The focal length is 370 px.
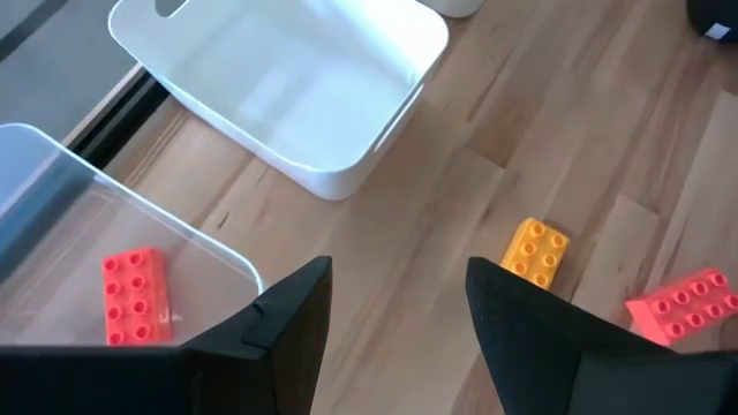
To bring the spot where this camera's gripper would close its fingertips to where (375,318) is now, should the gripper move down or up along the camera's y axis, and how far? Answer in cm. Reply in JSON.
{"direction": "down", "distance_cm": 5.6}

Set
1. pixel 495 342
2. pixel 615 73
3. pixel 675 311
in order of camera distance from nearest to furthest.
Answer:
pixel 495 342 < pixel 675 311 < pixel 615 73

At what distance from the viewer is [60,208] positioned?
0.276 meters

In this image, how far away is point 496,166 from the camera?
0.981 ft

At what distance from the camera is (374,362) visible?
253 mm

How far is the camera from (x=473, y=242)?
28.0cm

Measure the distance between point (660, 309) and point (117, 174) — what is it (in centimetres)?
40.7

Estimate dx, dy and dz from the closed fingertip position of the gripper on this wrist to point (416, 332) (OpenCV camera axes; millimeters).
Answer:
(21, 65, 150)

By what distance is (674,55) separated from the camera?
33.6 centimetres

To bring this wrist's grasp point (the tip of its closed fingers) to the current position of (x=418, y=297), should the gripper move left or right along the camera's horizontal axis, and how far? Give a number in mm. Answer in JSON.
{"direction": "right", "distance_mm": 23}

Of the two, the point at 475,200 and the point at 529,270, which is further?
the point at 475,200

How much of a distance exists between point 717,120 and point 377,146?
30.5 cm

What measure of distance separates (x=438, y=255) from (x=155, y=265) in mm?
199

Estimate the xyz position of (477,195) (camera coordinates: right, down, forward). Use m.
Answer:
(0.083, -0.012, 0.291)

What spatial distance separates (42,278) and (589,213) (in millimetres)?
410

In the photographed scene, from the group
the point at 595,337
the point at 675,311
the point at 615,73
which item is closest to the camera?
the point at 595,337

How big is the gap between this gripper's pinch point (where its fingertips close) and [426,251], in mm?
170

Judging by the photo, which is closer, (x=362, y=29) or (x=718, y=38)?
(x=362, y=29)

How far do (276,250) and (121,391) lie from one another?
0.245m

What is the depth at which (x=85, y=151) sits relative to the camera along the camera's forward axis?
283 mm

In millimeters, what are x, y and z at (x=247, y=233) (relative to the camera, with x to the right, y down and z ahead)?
(-93, 17, 279)

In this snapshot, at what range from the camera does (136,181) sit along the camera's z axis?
0.290 metres

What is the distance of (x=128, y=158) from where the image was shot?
0.968ft

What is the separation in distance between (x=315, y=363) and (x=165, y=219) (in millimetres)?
245

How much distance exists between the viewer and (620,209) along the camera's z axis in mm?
291

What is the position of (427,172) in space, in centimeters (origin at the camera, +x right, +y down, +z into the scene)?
(4.4, -3.1, 29.7)

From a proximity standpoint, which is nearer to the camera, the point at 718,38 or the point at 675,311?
the point at 675,311
